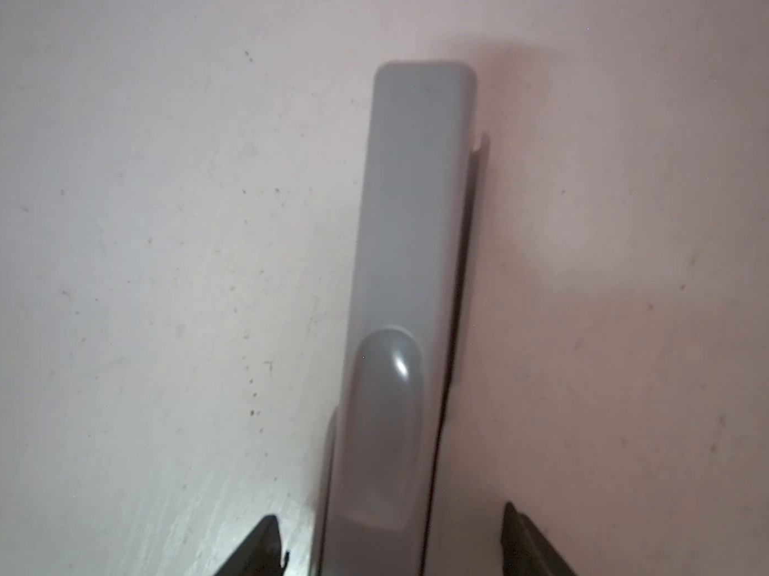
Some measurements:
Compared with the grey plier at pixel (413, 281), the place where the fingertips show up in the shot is lower.
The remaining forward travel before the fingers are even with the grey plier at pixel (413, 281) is 11 mm.
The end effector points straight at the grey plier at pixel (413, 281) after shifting 3 mm to the left and 61 mm up.
